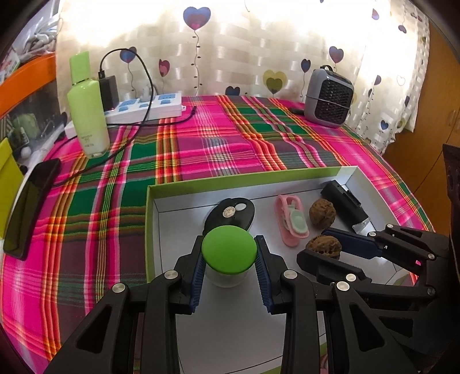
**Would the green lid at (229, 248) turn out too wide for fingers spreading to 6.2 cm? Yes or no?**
no

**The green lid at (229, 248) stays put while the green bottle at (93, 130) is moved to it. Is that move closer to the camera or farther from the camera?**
closer

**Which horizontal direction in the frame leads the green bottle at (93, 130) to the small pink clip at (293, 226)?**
right

